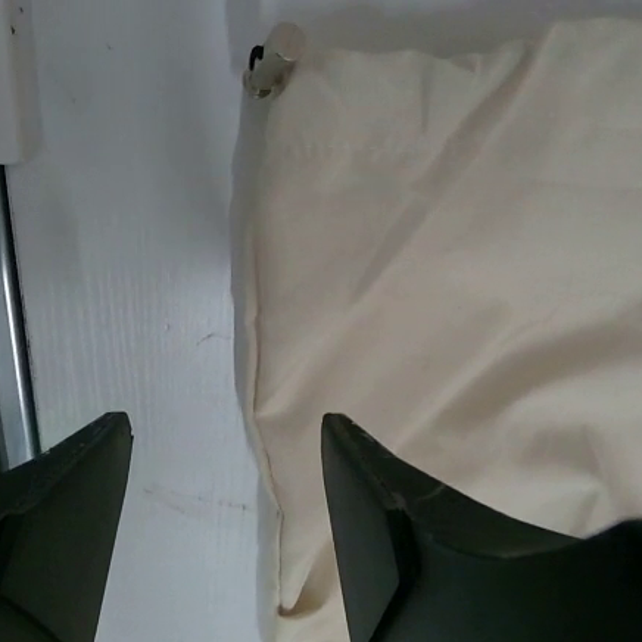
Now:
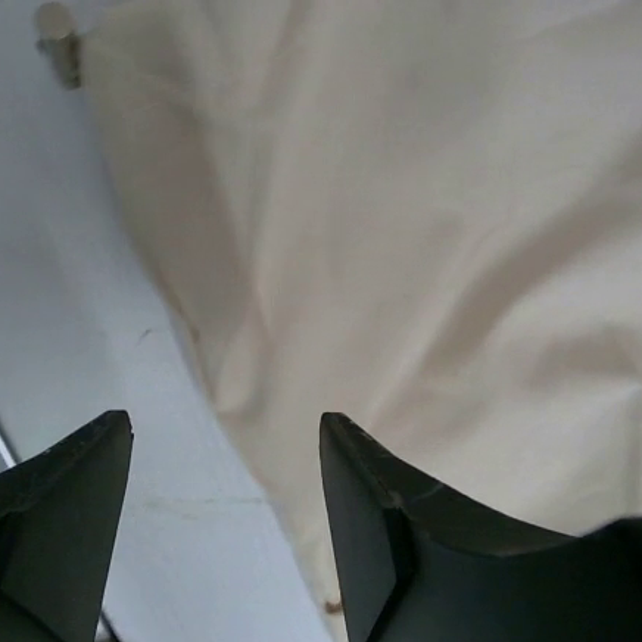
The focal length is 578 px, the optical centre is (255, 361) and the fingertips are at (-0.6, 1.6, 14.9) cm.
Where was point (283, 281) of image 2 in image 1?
[365, 321]
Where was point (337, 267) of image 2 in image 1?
[411, 320]
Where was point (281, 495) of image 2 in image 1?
[284, 502]
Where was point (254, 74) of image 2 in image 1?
[434, 152]
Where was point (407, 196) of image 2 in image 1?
[485, 279]
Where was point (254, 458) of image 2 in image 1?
[272, 466]
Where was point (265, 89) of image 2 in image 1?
[436, 168]
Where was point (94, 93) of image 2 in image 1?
[289, 115]
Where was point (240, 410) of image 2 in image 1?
[276, 419]
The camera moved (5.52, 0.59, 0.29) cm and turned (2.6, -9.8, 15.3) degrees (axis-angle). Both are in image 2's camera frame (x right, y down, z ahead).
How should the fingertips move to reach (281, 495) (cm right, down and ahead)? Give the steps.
Match in image 1: (284, 502)
Lens distortion: small
With the camera's turn undone = (284, 502) rotated by (-2.6, 9.8, -15.3) degrees = (427, 508)
Shift in x = 427 − 281 = 146 px
Pixels from centre = 427 − 255 = 172 px
Depth = (focal length × move right − pixels from centre × move ahead) ÷ shift = (578 × 5.52 − 172 × 0.29) ÷ 146 = (3190.56 − 49.88) ÷ 146 = 3140.68 ÷ 146 = 21.5 cm
Right of the camera = (x − centre x) × depth ÷ focal length = (281 − 255) × 21.5 ÷ 578 = 1.0 cm
Down from the camera = (y − centre y) × depth ÷ focal length = (495 − 361) × 21.5 ÷ 578 = 5.0 cm
Offset = (right, down, depth) − fingertips = (1.0, 5.0, 21.5) − (-0.6, 1.6, 14.9) = (1.6, 3.4, 6.6) cm
Would the fingertips close on that exact spot? no
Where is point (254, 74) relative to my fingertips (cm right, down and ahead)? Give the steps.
Match in image 1: (434, 152)
Lens distortion: small
With the camera's turn undone = (434, 152) rotated by (-2.6, 9.8, -15.3) degrees = (481, 114)
Shift in x = 481 − 254 = 227 px
Pixels from centre = 481 − 255 = 226 px
Depth = (focal length × move right − pixels from centre × move ahead) ÷ shift = (578 × 5.52 − 226 × 0.29) ÷ 227 = (3190.56 − 65.54) ÷ 227 = 3125.02 ÷ 227 = 13.8 cm
Right of the camera = (x − centre x) × depth ÷ focal length = (254 − 255) × 13.8 ÷ 578 = 0.0 cm
Down from the camera = (y − centre y) × depth ÷ focal length = (74 − 361) × 13.8 ÷ 578 = -6.9 cm
Offset = (right, down, depth) − fingertips = (0.0, -6.9, 13.8) − (-0.6, 1.6, 14.9) = (0.6, -8.5, -1.1) cm
Would the fingertips close on that exact spot? no
